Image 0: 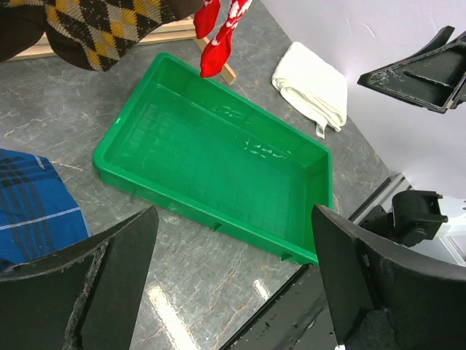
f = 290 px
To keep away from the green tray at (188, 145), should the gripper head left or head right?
right
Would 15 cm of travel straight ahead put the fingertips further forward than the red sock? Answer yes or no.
no
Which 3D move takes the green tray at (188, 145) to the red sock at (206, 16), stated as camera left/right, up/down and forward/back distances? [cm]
4.6 cm right, 13.4 cm up, 15.0 cm back
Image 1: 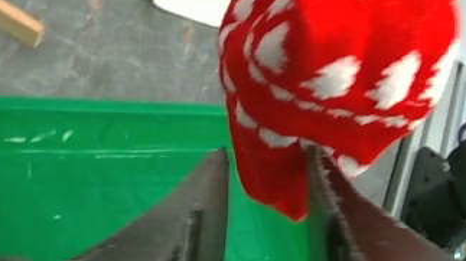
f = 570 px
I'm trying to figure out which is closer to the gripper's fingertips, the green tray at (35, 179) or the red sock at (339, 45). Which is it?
the red sock
